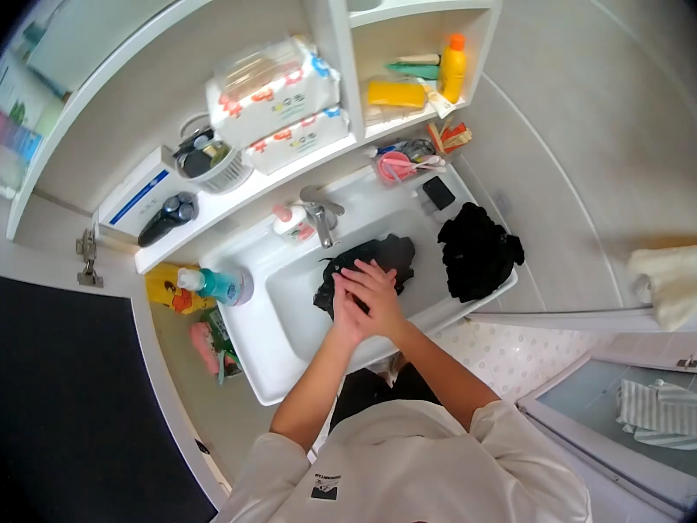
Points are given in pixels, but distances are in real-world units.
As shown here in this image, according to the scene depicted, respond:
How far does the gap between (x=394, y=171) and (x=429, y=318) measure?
399 millimetres

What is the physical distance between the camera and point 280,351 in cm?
72.3

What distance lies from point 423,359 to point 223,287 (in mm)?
481

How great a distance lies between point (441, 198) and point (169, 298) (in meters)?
0.842

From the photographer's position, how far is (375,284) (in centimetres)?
51.5

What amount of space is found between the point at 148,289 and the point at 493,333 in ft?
5.293

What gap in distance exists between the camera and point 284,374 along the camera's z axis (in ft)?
2.280

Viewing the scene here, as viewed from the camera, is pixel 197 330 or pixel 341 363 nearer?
pixel 341 363

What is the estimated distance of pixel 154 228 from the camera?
41.3cm

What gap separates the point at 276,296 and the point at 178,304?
328 mm

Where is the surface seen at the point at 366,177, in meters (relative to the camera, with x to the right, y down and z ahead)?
(0.050, -0.233, 0.722)

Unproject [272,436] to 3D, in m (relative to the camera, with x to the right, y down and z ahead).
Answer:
(-0.131, 0.293, 0.370)

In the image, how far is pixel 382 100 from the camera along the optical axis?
1.244ft

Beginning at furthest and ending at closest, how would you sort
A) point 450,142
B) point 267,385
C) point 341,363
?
point 267,385
point 450,142
point 341,363

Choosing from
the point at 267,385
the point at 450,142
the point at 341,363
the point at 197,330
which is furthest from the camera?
the point at 197,330

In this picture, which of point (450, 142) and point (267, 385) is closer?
point (450, 142)

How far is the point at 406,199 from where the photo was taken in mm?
779

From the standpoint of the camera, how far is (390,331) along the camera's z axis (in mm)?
481

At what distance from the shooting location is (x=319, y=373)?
0.446 m

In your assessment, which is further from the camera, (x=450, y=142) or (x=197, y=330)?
(x=197, y=330)

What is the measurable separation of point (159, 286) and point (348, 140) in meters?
0.634

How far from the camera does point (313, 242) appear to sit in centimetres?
75.7

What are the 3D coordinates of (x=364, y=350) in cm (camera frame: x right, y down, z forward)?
(4.3, 24.6, 71.9)
